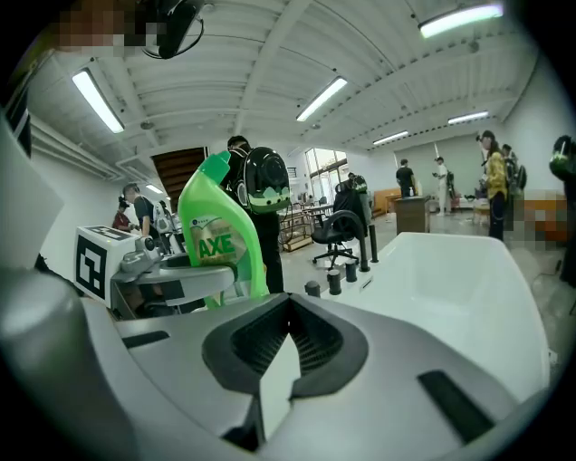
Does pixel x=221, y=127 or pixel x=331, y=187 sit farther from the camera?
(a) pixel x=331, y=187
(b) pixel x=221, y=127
a
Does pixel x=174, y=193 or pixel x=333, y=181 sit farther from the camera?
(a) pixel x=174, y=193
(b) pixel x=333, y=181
b
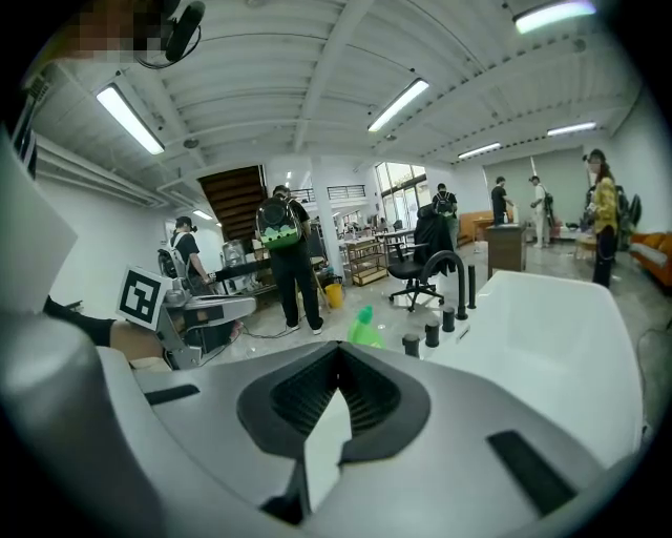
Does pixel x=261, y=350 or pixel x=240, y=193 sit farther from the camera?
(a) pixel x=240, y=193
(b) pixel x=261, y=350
a
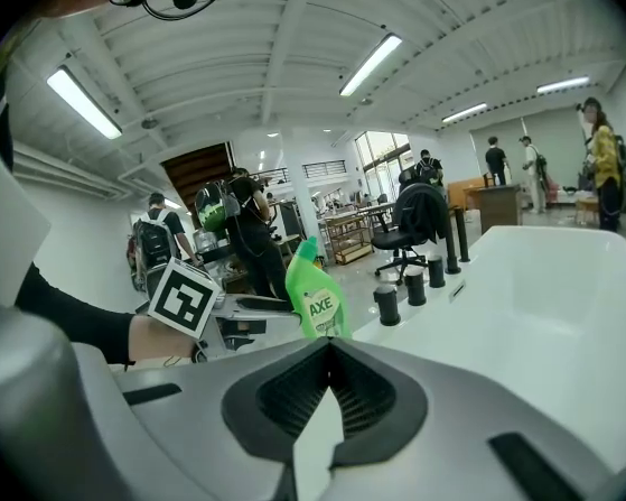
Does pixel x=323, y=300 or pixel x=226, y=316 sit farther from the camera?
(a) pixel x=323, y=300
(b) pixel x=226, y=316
a
